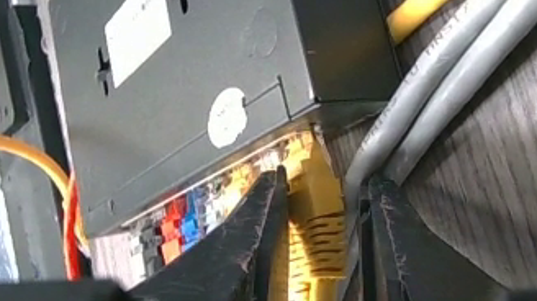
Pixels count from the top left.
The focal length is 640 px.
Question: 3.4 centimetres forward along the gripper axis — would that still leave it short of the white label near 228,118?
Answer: no

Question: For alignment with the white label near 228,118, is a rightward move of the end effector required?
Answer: no

